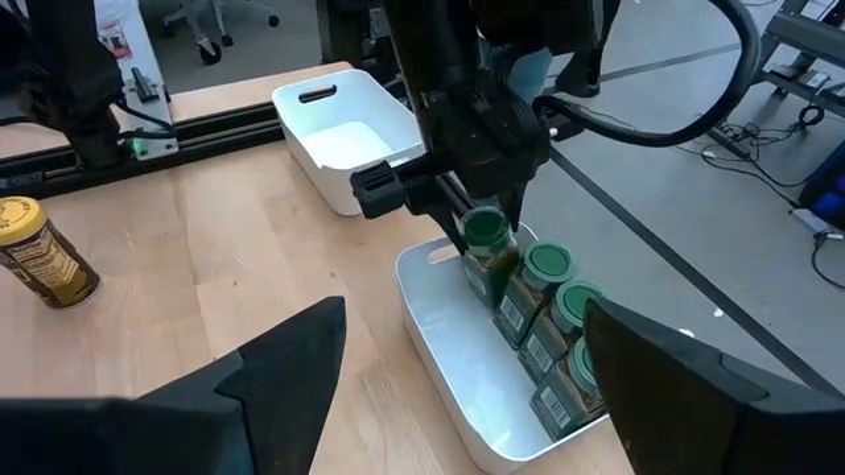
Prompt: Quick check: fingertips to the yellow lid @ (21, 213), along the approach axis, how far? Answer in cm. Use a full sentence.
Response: Moving straight along its axis, the tool tip reaches the level of the yellow lid @ (21, 213) after 24.3 cm.

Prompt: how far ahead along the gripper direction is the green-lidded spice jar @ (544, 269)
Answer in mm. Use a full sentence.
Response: Along the gripper's pointing direction, the green-lidded spice jar @ (544, 269) lies ahead of the fingertips by 216 mm.

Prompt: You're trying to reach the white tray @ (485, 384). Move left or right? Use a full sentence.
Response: With respect to the fingers, the white tray @ (485, 384) is located on the right.

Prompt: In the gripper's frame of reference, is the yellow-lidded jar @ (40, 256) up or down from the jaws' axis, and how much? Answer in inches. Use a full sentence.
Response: In the end effector's frame, the vertical correction needed to align with the yellow-lidded jar @ (40, 256) is 3.5 in down.

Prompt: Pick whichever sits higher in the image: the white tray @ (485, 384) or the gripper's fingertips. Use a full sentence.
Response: In the image, the gripper's fingertips appear higher than the white tray @ (485, 384).

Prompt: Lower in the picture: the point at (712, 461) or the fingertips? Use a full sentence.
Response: In the picture, the point at (712, 461) appears lower than the fingertips.

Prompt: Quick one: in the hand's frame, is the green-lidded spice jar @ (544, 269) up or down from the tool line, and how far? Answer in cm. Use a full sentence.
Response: The gripper's vertical error to the green-lidded spice jar @ (544, 269), expressed in its own frame, is 8.7 cm down.

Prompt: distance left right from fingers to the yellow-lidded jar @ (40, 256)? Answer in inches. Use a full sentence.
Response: Relative to the jaws, the side-to-side position of the yellow-lidded jar @ (40, 256) is 13.7 in to the left.

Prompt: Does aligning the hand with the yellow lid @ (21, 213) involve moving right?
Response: No.

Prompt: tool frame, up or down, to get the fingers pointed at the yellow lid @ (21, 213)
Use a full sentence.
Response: To aim directly at the yellow lid @ (21, 213), the end effector must shift, in its own frame, down.

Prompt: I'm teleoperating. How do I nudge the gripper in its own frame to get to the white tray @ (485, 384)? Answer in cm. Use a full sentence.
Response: The TCP reaches the white tray @ (485, 384) after a tool-frame translation of 4.4 cm to the right, 20.4 cm down and 22.1 cm forward.

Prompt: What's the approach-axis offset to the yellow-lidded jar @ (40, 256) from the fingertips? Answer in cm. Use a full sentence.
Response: The yellow-lidded jar @ (40, 256) lies ahead of the gripper tips, along the gripper axis, by 24.4 cm.

